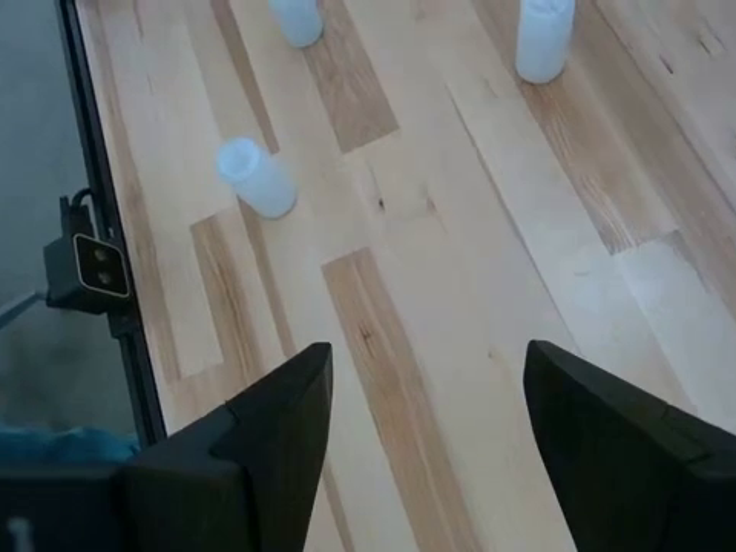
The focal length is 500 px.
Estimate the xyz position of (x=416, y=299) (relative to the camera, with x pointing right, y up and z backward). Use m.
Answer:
(0.032, -0.016, -0.328)

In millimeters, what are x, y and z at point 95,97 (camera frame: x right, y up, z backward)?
(-245, 161, -452)

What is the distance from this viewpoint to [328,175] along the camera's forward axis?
0.369 m

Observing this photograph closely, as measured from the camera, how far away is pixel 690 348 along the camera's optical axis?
27.9 centimetres

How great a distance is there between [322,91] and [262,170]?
0.351 ft

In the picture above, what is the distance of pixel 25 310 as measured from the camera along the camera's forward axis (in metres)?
1.371

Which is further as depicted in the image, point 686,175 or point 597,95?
point 597,95

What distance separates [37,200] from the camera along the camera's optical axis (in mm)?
1456

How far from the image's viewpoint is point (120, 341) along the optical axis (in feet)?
1.226

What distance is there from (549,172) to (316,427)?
288 millimetres

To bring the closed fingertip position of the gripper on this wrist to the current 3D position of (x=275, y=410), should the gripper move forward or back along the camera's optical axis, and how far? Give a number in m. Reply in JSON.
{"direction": "back", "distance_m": 0.036}

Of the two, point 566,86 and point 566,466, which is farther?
point 566,86

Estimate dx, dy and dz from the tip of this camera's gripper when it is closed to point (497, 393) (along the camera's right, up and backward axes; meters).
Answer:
(0.065, -0.052, -0.191)

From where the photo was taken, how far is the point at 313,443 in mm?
88

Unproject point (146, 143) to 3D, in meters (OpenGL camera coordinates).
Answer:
(-0.186, 0.111, -0.421)

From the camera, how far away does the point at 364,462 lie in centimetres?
30.9

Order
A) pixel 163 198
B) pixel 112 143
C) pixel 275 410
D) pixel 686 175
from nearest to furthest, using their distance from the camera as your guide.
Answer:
pixel 275 410
pixel 686 175
pixel 163 198
pixel 112 143

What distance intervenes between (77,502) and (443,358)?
288 mm

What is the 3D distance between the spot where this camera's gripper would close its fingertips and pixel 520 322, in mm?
215

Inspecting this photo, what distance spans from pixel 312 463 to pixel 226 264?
0.301 metres

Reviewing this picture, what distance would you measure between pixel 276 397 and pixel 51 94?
1.863 metres

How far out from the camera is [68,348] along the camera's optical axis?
4.297 ft

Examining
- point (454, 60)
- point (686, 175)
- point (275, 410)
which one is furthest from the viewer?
point (454, 60)

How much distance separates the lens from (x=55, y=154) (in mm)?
1487

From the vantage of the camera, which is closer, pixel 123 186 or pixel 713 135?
pixel 713 135

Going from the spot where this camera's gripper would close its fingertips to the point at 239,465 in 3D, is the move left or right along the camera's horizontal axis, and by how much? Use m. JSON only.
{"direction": "left", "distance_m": 0.029}

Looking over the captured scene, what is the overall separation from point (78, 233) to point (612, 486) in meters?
0.385
